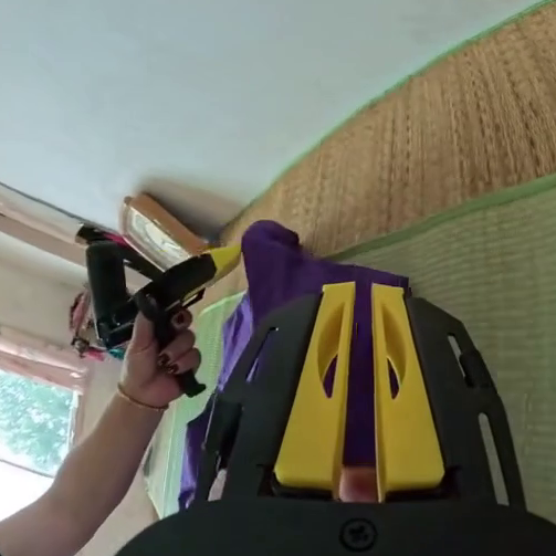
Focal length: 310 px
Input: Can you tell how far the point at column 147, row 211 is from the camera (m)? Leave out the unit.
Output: 0.807
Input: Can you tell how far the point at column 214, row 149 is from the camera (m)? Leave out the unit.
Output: 0.616
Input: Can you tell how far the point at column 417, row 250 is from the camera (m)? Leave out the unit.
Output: 0.248
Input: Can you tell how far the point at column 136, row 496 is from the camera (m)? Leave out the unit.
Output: 2.270
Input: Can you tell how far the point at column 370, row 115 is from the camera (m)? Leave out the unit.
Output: 0.400
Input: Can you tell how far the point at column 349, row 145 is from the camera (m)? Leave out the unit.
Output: 0.421
